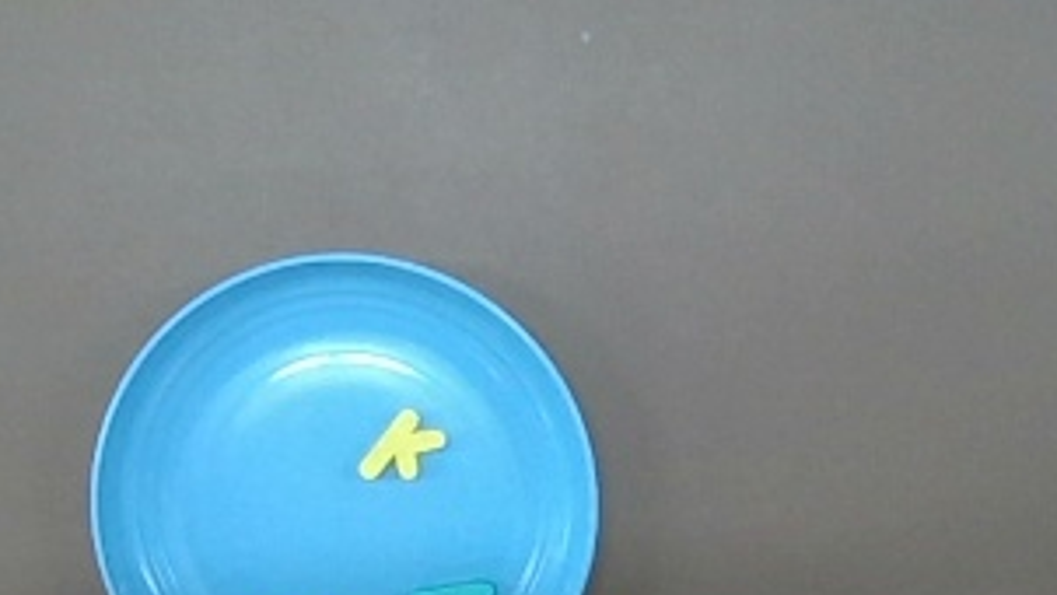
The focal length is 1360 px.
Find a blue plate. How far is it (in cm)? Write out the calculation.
Location: (348, 481)
Opposite edges: (92, 505), (596, 505)
Size in the image = 596 − 92 = 504 px
True size ≈ 19.7 cm
Depth = focal length × true size / size in the image = 1360 × 19.7 / 504 = 53.2 cm
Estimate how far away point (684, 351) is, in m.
0.54
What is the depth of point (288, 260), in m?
0.52
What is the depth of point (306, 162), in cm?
53.4
